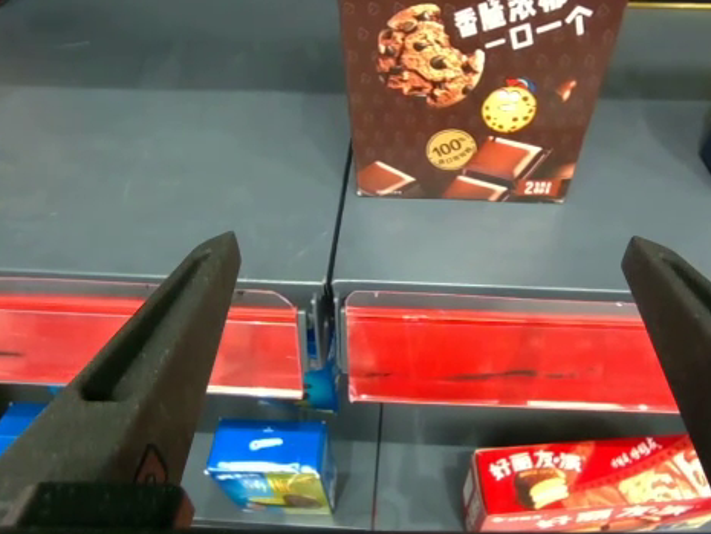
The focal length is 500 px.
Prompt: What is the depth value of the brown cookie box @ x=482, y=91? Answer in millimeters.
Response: 182 mm

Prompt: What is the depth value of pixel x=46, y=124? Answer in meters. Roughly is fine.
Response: 0.27 m

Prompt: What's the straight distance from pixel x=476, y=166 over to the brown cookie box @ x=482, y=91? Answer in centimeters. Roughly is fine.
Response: 3 cm

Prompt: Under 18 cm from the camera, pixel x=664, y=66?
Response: No

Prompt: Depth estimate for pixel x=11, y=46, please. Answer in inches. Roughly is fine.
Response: 13 in

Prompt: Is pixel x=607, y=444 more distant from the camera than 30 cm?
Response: Yes

